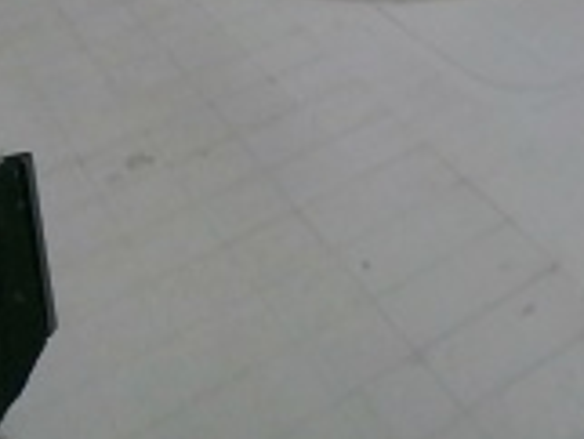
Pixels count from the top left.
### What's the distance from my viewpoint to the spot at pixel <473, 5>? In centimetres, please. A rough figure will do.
30 cm

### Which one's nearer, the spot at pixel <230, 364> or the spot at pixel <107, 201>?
the spot at pixel <230, 364>

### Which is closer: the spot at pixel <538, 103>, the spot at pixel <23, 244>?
the spot at pixel <23, 244>

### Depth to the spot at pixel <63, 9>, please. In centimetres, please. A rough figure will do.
32 cm

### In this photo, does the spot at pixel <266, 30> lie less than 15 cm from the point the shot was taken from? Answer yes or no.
no

